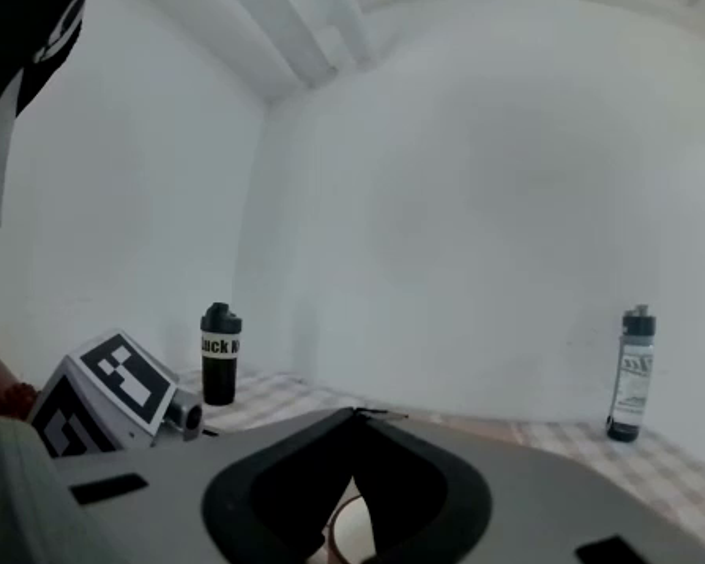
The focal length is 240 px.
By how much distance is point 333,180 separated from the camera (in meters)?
0.643

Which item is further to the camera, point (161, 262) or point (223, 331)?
point (161, 262)

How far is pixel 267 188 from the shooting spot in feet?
2.409

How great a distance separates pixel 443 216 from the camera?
0.526 metres

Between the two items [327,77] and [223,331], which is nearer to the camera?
[223,331]

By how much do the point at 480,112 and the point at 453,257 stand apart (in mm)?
411

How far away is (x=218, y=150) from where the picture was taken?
0.647m

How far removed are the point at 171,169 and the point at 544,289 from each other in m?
0.981

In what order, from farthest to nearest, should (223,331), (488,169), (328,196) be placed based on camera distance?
1. (328,196)
2. (488,169)
3. (223,331)

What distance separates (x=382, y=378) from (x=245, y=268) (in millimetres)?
541

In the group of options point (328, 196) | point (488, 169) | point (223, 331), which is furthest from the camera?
point (328, 196)

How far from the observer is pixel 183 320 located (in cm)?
59.0

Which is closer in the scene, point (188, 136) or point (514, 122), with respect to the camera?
point (514, 122)

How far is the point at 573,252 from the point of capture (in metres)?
0.412

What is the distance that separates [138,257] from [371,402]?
0.686 metres

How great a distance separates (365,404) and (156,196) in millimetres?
751

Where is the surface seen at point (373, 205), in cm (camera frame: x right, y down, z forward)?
(5.2, -19.7, 59.2)

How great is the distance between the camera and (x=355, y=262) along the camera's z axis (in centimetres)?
59.4

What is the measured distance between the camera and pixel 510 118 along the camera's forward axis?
1.579ft

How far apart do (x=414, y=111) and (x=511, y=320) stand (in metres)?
0.601

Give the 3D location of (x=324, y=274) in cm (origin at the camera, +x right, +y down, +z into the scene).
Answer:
(-7.5, -1.9, 62.4)

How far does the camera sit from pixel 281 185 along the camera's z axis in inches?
28.04

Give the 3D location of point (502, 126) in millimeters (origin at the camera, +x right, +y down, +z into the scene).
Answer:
(381, -401, 488)
